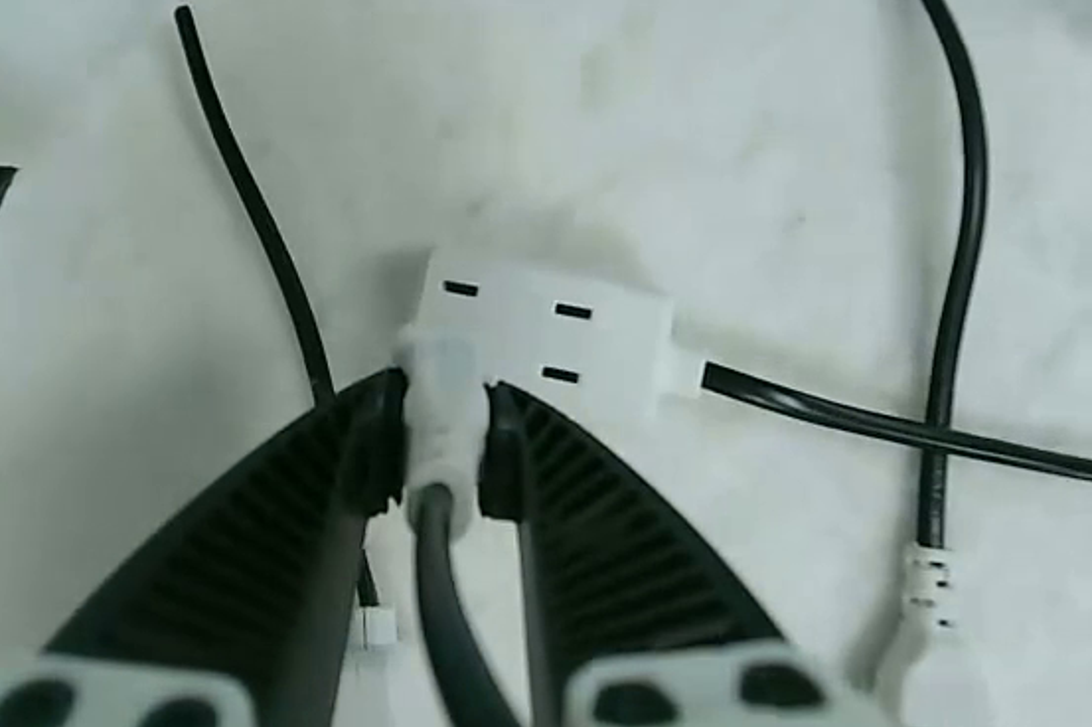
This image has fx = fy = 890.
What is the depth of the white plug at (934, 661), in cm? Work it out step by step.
Real size ≈ 2.0 cm
Edges: (877, 676), (973, 651)
Apparent size = √((973 - 877)² + (676 - 651)²) = 99 px
Distance = focal length × real size / apparent size = 890 × 2.0 / 99 = 18.0 cm
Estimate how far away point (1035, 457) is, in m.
0.180
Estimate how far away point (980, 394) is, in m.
0.186
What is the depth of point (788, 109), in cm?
19.7
